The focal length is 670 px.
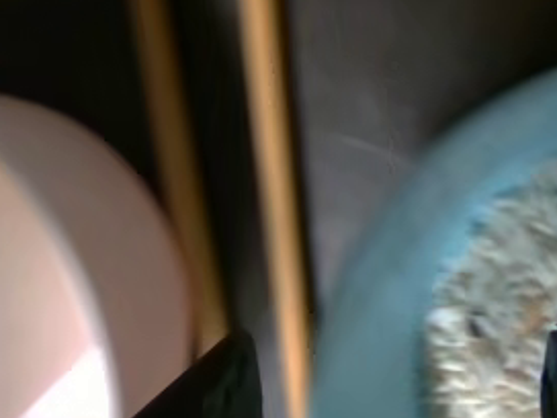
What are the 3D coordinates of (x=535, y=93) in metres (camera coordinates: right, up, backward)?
(0.050, 0.023, -0.123)

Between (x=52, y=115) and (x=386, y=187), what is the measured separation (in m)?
0.081

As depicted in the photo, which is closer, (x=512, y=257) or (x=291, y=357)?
(x=512, y=257)

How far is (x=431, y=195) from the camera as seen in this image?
0.451ft

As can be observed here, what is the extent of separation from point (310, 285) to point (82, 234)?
0.051 m

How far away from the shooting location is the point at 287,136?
0.487ft

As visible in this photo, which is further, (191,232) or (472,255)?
(191,232)

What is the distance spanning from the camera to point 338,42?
0.459ft

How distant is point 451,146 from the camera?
13.4cm

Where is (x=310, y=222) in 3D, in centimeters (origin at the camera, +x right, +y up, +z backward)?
(0.8, -0.3, -15.2)

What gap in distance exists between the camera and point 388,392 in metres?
0.146

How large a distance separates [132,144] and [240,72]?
0.033 metres

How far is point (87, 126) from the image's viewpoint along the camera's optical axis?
0.553 ft

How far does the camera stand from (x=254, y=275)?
160 millimetres

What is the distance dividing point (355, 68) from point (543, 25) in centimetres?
4.0

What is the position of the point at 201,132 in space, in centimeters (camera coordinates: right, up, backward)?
(-1.7, 1.8, -15.7)

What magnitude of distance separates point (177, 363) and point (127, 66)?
0.069m

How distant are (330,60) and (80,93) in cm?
6.3

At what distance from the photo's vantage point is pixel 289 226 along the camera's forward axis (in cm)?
15.3

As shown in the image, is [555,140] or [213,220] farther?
[213,220]

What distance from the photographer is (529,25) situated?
12.3 cm
